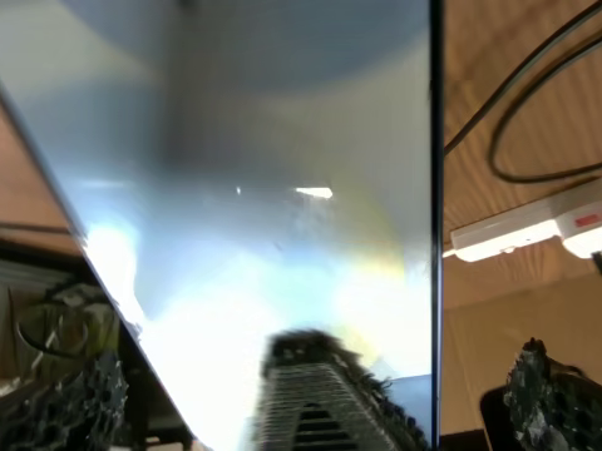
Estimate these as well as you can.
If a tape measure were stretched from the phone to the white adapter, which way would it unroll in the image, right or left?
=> right
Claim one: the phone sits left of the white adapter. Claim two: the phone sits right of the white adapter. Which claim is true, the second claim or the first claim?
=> the first claim
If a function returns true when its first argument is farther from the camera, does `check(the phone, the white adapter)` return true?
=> no
